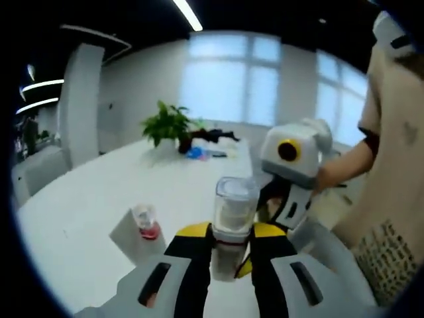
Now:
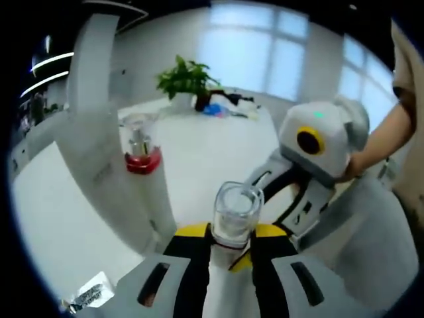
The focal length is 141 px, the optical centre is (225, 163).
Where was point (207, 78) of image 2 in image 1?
[187, 122]
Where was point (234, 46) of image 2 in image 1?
[212, 78]
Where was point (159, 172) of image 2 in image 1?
[161, 234]
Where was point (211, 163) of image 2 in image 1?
[195, 210]
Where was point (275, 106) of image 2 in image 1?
[254, 135]
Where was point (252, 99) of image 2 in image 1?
[231, 134]
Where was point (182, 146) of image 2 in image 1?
[170, 196]
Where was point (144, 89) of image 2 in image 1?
[130, 125]
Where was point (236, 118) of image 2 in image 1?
[217, 159]
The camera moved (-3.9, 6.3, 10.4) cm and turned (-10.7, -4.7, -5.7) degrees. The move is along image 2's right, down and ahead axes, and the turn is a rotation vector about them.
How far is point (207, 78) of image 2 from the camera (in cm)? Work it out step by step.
In image 1: (187, 122)
Lens distortion: too large to triangulate
Estimated depth ≈ 79.2 cm
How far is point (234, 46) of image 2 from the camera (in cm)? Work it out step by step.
In image 1: (212, 78)
Lens distortion: too large to triangulate
Estimated depth ≈ 156.5 cm
